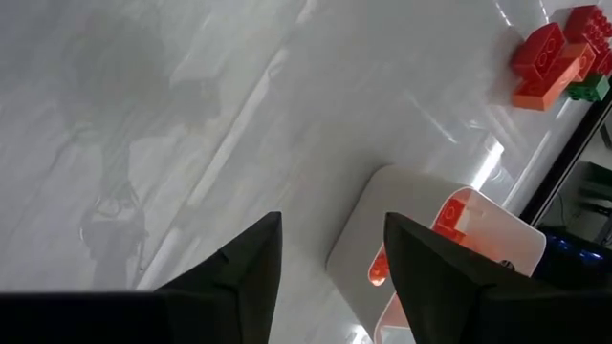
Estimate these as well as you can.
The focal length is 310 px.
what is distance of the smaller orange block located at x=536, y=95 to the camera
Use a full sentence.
The distance from the camera to the smaller orange block located at x=536, y=95 is 33 centimetres.
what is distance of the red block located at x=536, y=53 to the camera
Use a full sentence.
The distance from the camera to the red block located at x=536, y=53 is 32 centimetres.
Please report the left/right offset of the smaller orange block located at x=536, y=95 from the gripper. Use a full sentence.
The off-center distance of the smaller orange block located at x=536, y=95 from the gripper centerline is 24 centimetres to the right.
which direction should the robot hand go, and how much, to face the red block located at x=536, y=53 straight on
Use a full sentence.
The sideways and vertical offset from the gripper's axis to the red block located at x=536, y=53 is 23 centimetres to the right and 6 centimetres up.
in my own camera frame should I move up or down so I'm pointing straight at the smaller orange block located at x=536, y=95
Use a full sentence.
Pointing the TCP at the smaller orange block located at x=536, y=95 means moving it in the image up.
